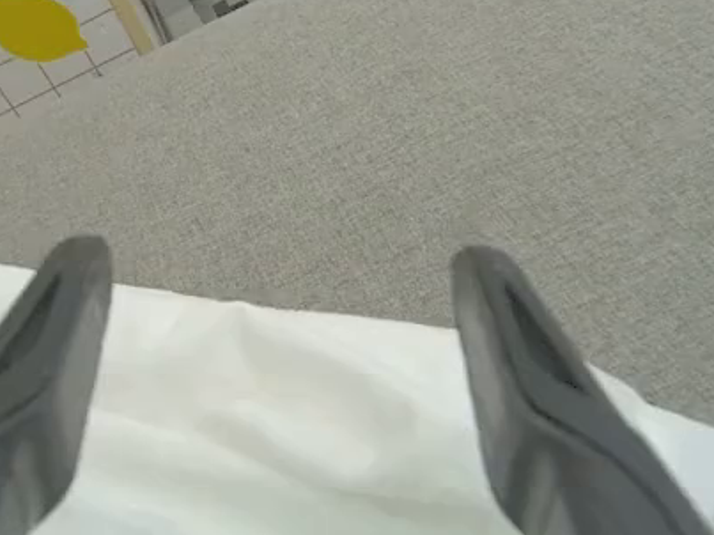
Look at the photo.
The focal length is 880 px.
Q1. Is the point at 257,25 at a shallower depth than the point at 399,75?
A1. no

Q2. Say the depth of the point at 91,101. [centimetres] Just the number.
A2. 38.3

Q3. which is deeper the point at 521,434 or the point at 73,110
A3. point at 73,110

